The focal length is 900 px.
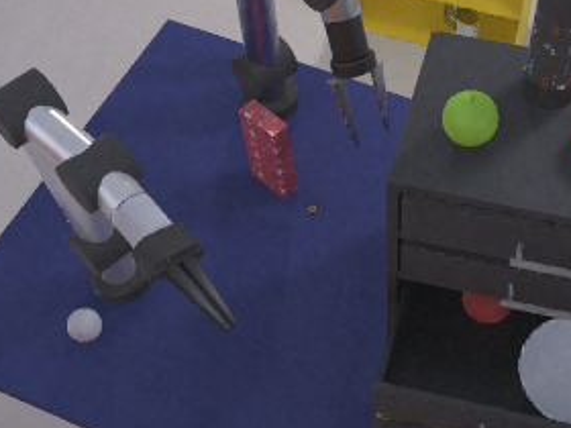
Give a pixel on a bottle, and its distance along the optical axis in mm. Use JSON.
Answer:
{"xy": [565, 13], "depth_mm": 1053}

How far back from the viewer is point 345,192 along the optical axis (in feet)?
5.602

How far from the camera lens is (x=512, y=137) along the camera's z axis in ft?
3.846

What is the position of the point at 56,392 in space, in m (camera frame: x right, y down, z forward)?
(-0.379, 0.299, 1.535)

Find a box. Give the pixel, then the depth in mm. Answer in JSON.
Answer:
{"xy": [268, 147], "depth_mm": 1607}

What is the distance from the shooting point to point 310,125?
1.808 m

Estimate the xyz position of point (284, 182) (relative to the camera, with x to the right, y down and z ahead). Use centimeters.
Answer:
(0.0, -5.7, 167.5)

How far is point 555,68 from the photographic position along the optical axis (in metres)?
1.128

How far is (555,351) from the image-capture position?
1333 mm

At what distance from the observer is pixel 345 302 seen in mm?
1574

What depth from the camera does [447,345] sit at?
1.367m

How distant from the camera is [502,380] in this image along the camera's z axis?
1325 mm
